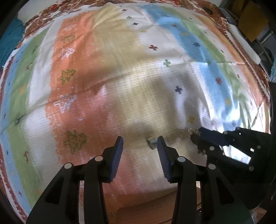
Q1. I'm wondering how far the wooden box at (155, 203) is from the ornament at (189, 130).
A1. roughly 13.6 cm

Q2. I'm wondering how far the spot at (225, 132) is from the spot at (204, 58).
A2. roughly 19.8 cm

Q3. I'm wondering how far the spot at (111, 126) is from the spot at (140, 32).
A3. roughly 23.2 cm

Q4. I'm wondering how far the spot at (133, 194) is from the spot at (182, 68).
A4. roughly 24.4 cm

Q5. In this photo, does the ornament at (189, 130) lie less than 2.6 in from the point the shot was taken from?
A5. No

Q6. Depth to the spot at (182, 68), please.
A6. 18.6 cm.

